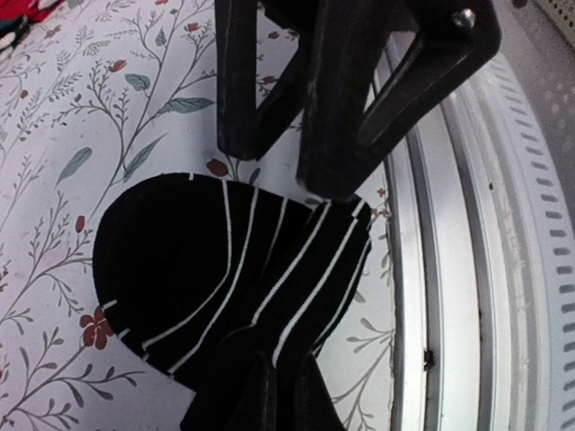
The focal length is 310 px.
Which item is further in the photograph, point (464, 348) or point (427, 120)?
point (427, 120)

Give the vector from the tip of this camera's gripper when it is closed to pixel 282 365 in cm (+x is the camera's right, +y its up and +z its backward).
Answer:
(-0.1, 0.9, 1.6)

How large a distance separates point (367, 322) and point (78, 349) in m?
0.119

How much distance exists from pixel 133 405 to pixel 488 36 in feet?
0.570

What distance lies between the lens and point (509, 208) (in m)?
0.132

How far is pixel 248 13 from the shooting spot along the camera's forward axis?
0.085 m

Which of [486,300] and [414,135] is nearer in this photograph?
[486,300]

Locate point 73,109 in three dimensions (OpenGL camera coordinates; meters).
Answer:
(-0.126, 0.061, -0.146)

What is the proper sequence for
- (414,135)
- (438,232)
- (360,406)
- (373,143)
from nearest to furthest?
(373,143) < (360,406) < (438,232) < (414,135)

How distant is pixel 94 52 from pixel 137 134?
0.317 feet

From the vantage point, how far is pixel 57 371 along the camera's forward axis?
94 millimetres

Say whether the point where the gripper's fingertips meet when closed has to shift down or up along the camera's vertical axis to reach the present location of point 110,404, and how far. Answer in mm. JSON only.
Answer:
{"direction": "down", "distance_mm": 25}

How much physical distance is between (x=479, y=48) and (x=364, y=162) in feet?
0.166

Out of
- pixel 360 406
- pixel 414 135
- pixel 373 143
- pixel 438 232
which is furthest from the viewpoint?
pixel 414 135

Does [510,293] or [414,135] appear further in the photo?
[414,135]

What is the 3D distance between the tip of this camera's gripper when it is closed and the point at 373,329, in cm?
3.8

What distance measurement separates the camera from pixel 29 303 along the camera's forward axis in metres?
0.103

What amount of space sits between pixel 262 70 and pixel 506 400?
210 millimetres

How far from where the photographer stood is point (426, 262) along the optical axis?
123mm

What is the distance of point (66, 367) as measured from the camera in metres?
0.095

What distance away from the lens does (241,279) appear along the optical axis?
108 millimetres

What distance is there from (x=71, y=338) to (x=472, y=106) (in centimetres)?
24.5

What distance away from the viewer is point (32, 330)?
0.323 feet

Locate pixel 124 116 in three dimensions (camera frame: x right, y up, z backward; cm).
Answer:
(-8.6, 5.1, -14.3)

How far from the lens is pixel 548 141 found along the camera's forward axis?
154 millimetres

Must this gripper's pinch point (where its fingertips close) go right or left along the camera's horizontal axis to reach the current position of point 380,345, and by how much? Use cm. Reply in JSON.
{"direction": "right", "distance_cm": 3.7}

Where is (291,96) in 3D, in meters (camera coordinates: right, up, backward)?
(0.003, 0.044, -0.111)
